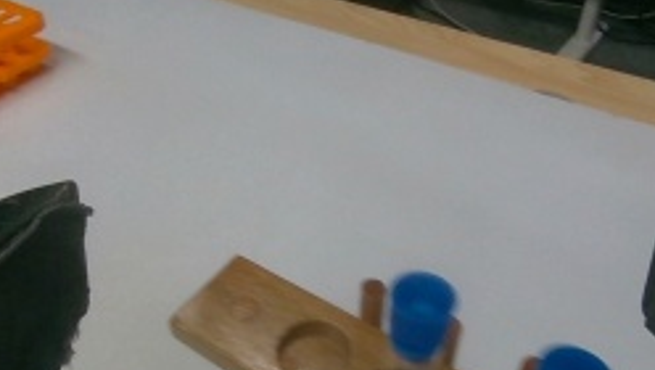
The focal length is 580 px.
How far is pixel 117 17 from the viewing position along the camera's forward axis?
1.777 ft

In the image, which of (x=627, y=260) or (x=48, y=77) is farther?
(x=48, y=77)

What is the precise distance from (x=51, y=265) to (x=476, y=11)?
2.013m

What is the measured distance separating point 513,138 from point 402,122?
75 mm

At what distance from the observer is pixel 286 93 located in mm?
437

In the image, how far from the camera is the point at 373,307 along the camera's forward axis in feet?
0.688

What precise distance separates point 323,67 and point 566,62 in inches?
8.42

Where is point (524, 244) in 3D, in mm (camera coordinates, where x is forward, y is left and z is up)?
(320, -108, -32)

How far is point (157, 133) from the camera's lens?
40.2cm

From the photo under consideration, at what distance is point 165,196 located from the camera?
1.160 feet

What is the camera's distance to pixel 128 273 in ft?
1.009

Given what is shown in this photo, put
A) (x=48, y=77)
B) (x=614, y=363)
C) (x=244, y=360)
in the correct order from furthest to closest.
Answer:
(x=48, y=77), (x=614, y=363), (x=244, y=360)

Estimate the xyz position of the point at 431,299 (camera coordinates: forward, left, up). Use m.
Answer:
(0.140, -0.025, -0.028)

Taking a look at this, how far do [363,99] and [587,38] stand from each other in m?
1.474

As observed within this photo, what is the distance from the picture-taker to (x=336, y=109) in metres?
0.420

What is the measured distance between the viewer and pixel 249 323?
0.182 metres

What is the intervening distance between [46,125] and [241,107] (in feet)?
0.472

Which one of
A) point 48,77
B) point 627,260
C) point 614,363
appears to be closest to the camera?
point 614,363

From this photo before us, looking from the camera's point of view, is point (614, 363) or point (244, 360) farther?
point (614, 363)

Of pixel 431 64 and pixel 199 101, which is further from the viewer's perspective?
pixel 431 64

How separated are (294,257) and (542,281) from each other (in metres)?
0.130

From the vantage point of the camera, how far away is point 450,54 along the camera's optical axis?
20.25 inches

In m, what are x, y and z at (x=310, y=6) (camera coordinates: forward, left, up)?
(0.589, 0.018, 0.185)
